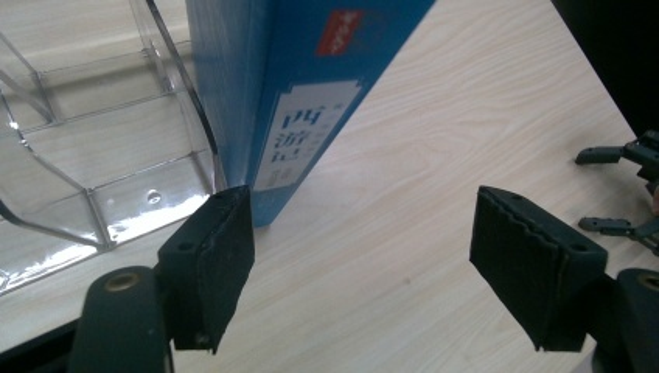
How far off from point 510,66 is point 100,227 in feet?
1.477

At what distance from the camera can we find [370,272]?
28.3 cm

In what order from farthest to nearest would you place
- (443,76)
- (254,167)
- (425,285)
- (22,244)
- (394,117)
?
(443,76)
(394,117)
(425,285)
(22,244)
(254,167)

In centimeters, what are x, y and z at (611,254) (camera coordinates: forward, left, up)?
(37.4, -31.5, -7.5)

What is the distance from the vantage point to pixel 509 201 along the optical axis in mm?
88

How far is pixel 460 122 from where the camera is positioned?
358 millimetres

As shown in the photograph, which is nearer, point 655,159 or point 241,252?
point 241,252

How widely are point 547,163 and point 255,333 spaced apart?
0.357 metres

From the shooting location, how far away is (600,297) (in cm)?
6.6

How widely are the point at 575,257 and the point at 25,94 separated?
307 mm

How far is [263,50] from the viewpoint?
79 mm

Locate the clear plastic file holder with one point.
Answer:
(94, 156)

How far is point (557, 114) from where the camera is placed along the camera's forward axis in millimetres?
409

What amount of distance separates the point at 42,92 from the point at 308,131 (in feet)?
0.778

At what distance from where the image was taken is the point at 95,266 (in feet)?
0.733

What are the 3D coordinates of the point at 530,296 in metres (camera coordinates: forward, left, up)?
(0.076, -0.045, -0.025)

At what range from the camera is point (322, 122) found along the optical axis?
121mm

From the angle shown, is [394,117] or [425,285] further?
[394,117]
